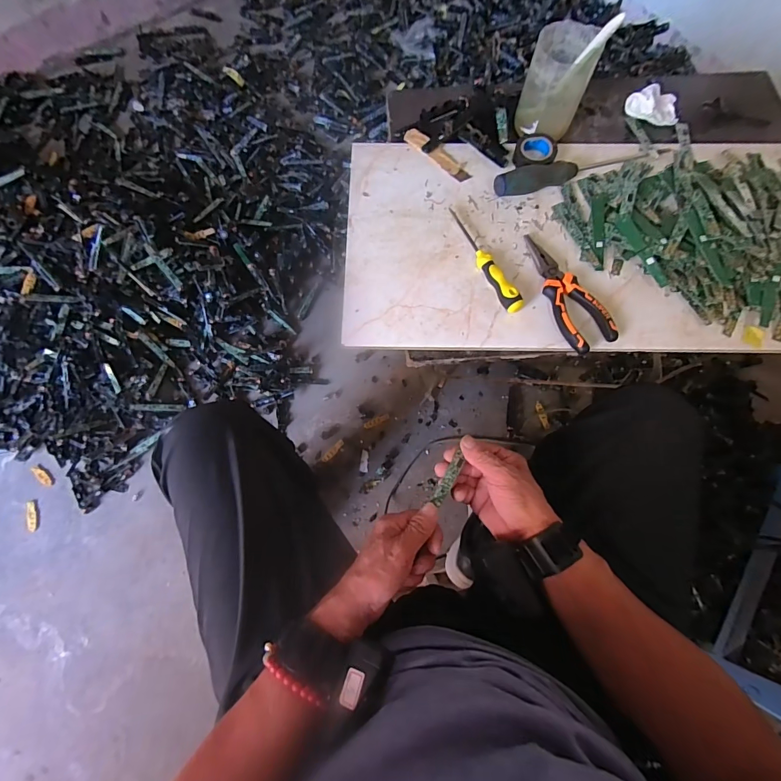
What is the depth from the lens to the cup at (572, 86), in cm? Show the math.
Opposite edges: (577, 21), (539, 134)
Real span parallel to the image plane ≈ 14.9 cm
Apparent span = sqrt((577 - 539)^2 + (134 - 21)^2) = 119 px
Focal length ≈ 390 px
Distance from the camera = focal length * real span / apparent span = 390 * 14.9 / 119 = 48.8 cm
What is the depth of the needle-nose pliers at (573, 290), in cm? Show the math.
Opposite edges: (528, 235), (608, 342)
Real span parallel to the image plane ≈ 15.7 cm
Apparent span = sqrt((608 - 528)^2 + (342 - 235)^2) = 134 px
Distance from the camera = focal length * real span / apparent span = 390 * 15.7 / 134 = 45.7 cm
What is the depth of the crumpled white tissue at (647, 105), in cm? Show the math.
Opposite edges: (624, 106), (675, 106)
Real span parallel to the image plane ≈ 7.2 cm
Apparent span = 675 - 624 = 51 px
Distance from the camera = focal length * real span / apparent span = 390 * 7.2 / 51 = 55.1 cm
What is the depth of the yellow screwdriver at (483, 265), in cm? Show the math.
Opposite edges: (449, 208), (519, 310)
Real span parallel to the image plane ≈ 14.8 cm
Apparent span = sqrt((519 - 449)^2 + (310 - 208)^2) = 124 px
Distance from the camera = focal length * real span / apparent span = 390 * 14.8 / 124 = 46.5 cm
